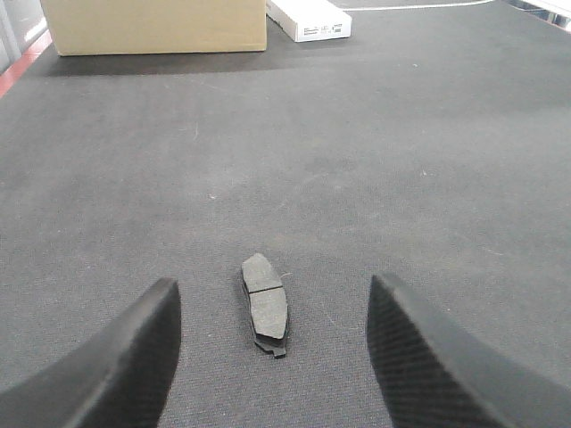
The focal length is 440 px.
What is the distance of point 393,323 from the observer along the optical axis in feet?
0.330

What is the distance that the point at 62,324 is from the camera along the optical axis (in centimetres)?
38.4

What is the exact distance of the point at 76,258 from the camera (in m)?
0.451

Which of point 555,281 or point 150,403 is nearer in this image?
point 150,403

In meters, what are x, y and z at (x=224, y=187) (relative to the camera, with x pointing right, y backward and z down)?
(-0.064, -0.554, -0.009)

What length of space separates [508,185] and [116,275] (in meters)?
0.471

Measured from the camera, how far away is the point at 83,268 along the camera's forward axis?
1.440 feet

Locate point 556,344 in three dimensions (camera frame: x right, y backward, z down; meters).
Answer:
(0.233, -0.367, 0.125)

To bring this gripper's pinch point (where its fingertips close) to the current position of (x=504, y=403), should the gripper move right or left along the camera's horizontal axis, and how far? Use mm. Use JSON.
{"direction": "right", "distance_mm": 33}

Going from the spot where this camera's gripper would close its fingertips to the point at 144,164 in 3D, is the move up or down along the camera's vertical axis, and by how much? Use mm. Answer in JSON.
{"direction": "up", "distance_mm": 71}

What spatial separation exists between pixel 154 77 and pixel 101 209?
1.408 ft

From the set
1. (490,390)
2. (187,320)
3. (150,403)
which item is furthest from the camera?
(187,320)

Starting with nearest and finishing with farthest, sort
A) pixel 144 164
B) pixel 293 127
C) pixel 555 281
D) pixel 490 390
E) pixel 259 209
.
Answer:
pixel 490 390 < pixel 555 281 < pixel 259 209 < pixel 144 164 < pixel 293 127

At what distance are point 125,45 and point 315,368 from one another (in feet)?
2.722

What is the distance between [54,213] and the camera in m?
0.511

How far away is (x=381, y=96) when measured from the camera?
77.9cm

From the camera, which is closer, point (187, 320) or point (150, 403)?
point (150, 403)

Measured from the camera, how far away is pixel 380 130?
0.675 m

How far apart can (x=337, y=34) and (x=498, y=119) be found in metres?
0.477

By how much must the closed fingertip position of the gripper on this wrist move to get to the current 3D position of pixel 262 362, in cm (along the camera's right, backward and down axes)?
(-1.0, -23.4, 10.5)

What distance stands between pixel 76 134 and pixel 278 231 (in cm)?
38.3

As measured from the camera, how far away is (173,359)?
10.9cm

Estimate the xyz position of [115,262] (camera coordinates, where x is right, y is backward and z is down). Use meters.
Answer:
(-0.161, -0.446, 0.069)

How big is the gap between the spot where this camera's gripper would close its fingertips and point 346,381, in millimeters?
255

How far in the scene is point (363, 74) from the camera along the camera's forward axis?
866 millimetres

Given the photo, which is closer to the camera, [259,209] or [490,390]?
[490,390]

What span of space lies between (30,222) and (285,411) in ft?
1.164
